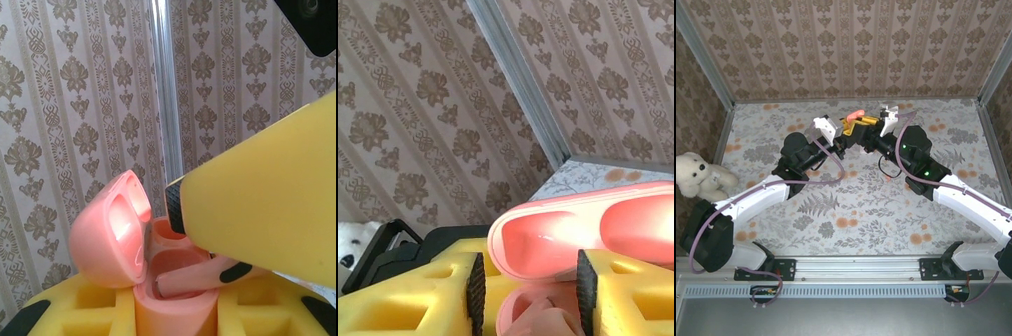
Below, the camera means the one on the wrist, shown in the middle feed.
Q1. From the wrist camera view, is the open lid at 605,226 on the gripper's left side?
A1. No

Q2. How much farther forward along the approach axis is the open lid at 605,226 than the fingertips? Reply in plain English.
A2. Ignoring sideways offset, the open lid at 605,226 is ahead of the fingertips along the tool axis by 1.0cm.

